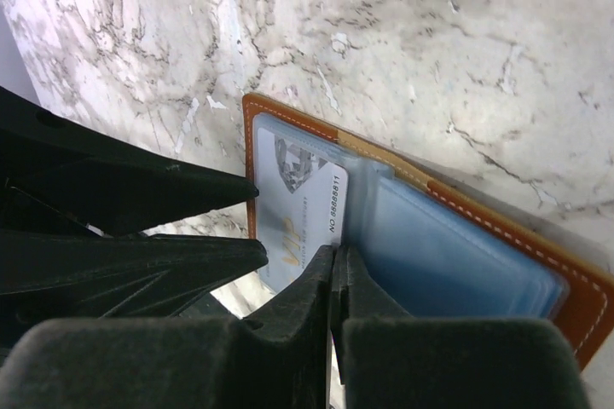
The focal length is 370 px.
Operator: How far is the pale grey credit card at pixel x=300, y=182 from the end of the gripper fingers? No need to be exact.
Robot: The gap is 3 centimetres.
Operator: The card holder at pixel x=594, y=307 left of the gripper?
Robot: No
